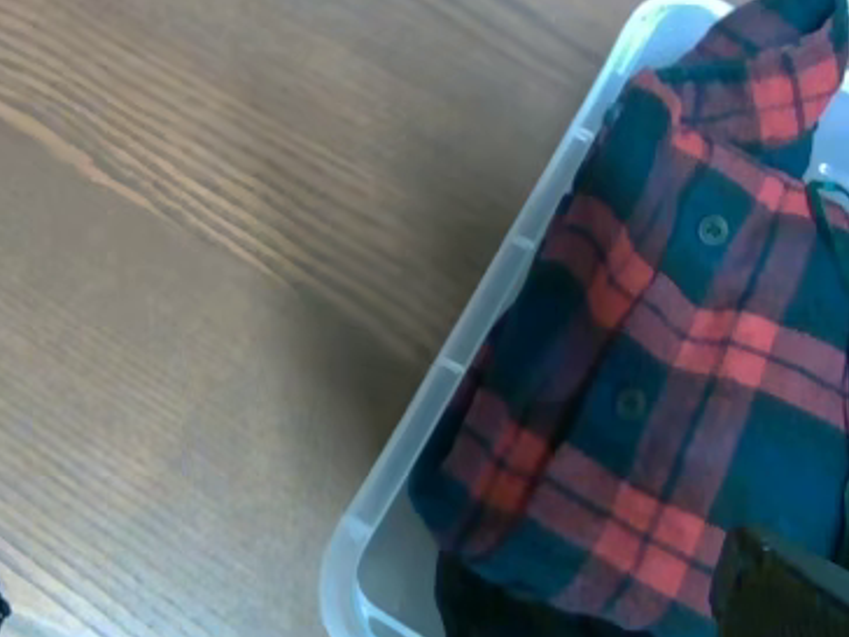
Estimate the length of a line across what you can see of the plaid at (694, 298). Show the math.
Physical size ≈ 11.4 cm
Endpoints: (553, 220), (845, 381)
Size in pixels = sqrt((845 - 553)^2 + (381 - 220)^2) = 333 px
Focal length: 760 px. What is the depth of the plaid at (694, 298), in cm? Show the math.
Depth = focal length * physical size / size in pixels = 760 * 11.4 / 333 = 26.0 cm
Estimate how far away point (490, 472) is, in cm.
23.6
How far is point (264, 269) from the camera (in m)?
0.383
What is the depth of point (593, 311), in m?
0.248
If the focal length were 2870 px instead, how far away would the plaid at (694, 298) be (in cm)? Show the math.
Depth = focal length * physical size / size in pixels = 2870 * 11.4 / 333 = 98.3 cm
